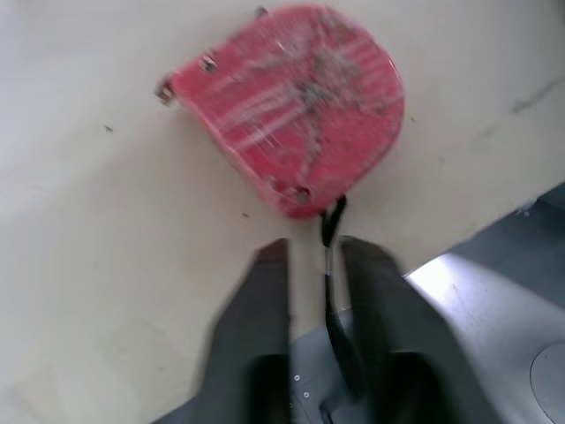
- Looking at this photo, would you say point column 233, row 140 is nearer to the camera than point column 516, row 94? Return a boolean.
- True
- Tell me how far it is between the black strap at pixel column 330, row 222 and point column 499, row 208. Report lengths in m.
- 0.057 m.
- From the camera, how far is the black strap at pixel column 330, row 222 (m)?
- 0.106 m.
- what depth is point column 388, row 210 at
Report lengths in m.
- 0.110 m.
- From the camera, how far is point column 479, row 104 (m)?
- 0.117 m.
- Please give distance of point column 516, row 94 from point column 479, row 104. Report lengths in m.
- 0.014 m.
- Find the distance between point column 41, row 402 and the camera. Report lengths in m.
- 0.098 m.
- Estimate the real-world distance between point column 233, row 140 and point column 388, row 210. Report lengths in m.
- 0.053 m.
